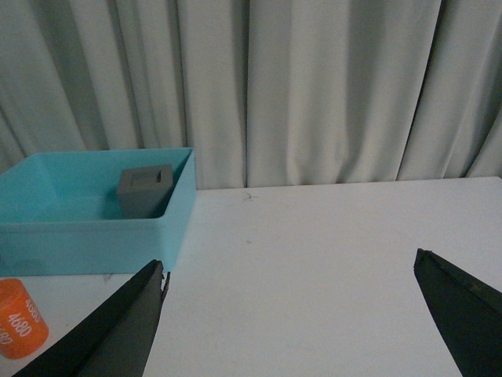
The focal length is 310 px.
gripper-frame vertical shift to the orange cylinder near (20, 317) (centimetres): down: 21.4
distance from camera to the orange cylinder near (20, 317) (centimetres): 33.3
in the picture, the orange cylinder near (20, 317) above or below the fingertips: below
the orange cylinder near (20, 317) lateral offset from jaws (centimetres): left: 25.7
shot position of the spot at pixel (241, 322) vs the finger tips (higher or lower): lower
